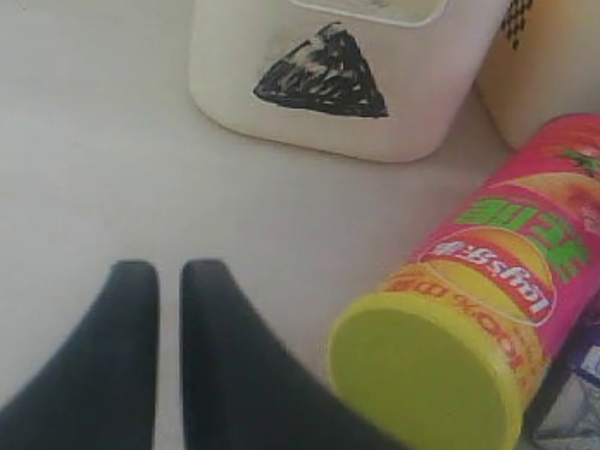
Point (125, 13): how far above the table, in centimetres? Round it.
0

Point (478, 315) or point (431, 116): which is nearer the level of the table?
point (431, 116)

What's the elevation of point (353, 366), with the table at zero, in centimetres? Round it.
3

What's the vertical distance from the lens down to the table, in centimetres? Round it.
27

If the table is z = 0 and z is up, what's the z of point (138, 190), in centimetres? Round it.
0

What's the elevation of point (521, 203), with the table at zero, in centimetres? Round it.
7

